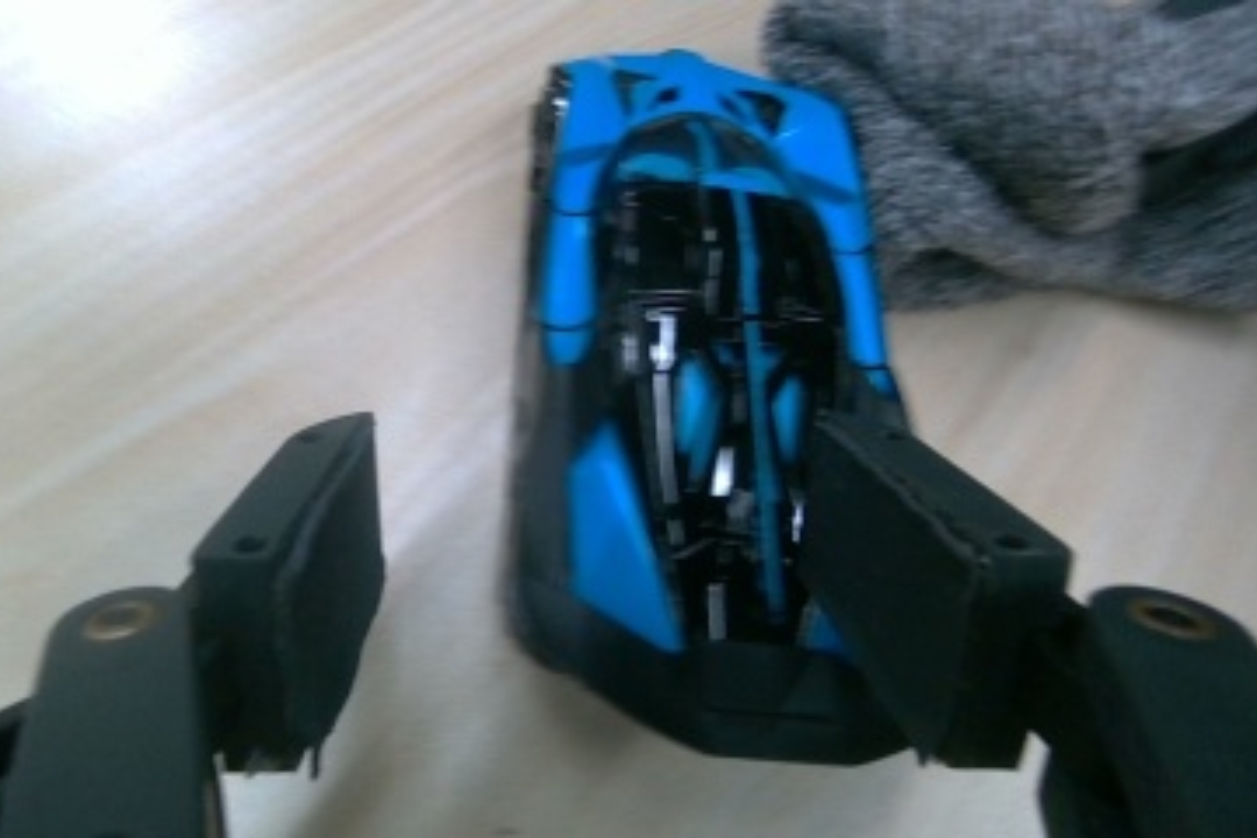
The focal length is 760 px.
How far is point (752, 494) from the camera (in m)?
0.12
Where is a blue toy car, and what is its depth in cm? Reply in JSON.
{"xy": [703, 336], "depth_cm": 13.1}
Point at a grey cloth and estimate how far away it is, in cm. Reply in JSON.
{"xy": [1056, 113], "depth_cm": 13.7}
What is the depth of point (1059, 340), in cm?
17.0
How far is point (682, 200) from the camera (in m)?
0.14
